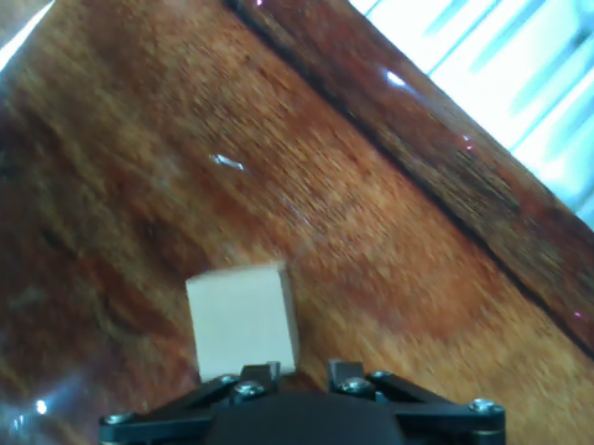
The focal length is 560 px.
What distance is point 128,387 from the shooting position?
408 mm

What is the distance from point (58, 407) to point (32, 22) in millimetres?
279

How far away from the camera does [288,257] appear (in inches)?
15.86

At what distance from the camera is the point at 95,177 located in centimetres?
41.0

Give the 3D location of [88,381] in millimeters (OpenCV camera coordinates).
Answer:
(-150, 114, 409)

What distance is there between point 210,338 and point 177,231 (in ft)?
0.311

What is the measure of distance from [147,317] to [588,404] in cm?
31.9

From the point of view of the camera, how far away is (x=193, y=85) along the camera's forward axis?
406 mm

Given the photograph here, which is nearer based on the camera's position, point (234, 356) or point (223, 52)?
point (234, 356)

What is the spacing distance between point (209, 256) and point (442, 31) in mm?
233

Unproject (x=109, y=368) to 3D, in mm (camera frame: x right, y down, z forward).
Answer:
(-135, 105, 409)

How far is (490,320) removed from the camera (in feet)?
1.297

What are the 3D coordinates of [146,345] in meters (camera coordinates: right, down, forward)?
(-0.108, 0.089, 0.407)

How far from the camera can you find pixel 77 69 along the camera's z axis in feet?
1.347

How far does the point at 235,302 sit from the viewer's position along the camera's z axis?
0.345 m

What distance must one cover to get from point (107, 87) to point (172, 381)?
218 mm

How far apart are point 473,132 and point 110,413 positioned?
329 millimetres

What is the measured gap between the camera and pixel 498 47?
1.301 feet

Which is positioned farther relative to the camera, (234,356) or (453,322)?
(453,322)

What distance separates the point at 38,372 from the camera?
0.411 meters

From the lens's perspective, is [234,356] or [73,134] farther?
[73,134]
